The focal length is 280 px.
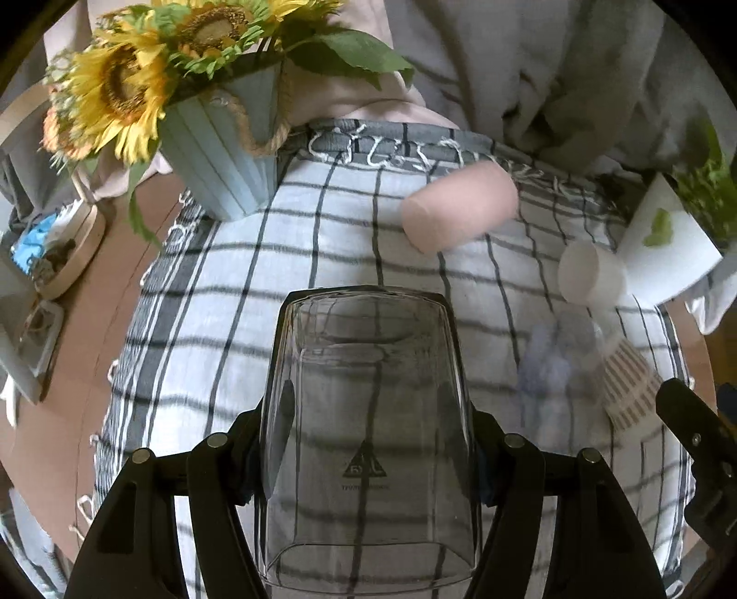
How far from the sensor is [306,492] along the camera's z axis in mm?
64

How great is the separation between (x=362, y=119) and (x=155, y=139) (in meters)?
0.28

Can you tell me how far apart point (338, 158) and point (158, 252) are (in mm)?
259

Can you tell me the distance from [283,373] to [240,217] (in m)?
0.26

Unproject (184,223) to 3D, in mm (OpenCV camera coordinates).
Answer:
(-221, -109, 283)

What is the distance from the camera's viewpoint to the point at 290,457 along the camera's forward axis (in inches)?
2.72

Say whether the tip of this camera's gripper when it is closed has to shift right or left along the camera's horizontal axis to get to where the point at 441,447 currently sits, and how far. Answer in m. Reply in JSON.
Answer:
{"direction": "right", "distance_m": 0.022}

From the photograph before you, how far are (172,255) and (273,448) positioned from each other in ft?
0.94

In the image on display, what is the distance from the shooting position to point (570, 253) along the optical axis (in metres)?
0.24

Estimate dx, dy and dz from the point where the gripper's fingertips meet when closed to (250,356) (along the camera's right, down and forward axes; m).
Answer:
(-0.090, 0.000, 0.078)

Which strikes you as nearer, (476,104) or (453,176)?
(453,176)

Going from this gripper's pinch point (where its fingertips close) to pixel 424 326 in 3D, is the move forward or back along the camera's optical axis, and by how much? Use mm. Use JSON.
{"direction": "back", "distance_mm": 41}

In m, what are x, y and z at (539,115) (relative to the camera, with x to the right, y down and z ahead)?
(0.237, -0.268, 0.259)

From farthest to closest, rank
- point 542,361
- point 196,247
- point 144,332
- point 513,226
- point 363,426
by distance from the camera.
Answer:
point 513,226 > point 196,247 > point 144,332 > point 542,361 > point 363,426

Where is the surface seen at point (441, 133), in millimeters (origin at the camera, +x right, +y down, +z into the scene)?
(100, -236, 309)

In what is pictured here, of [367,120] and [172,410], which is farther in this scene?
[367,120]

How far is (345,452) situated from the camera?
7.0 centimetres

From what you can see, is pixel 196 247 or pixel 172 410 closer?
pixel 172 410

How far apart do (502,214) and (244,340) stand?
0.26 meters

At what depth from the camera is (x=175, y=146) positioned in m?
0.17

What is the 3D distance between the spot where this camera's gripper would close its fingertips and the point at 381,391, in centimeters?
5.4

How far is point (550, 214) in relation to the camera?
12.25 inches

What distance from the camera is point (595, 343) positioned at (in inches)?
5.87

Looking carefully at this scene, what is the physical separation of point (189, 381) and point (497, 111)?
440mm

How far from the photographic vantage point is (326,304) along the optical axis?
0.301 ft

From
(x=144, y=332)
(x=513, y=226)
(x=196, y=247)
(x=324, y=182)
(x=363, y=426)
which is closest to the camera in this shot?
(x=363, y=426)

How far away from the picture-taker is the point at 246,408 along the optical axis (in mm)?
189
